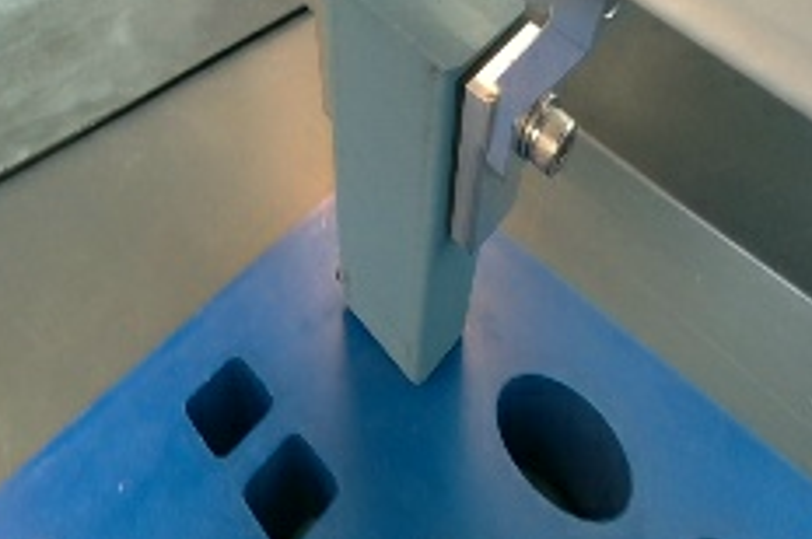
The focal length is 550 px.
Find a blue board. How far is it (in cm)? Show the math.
Pixel: (260, 509)
Endpoints: (43, 455), (771, 455)
Size in the image = 771 - 43 = 728 px
Physical size ≈ 23.0 cm
Distance = focal length * physical size / size in the image = 550 * 23.0 / 728 = 17.4 cm
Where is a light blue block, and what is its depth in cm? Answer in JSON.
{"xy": [404, 15], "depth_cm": 11.0}
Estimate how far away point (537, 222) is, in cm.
29.4
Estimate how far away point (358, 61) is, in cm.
12.3
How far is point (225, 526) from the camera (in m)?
0.160
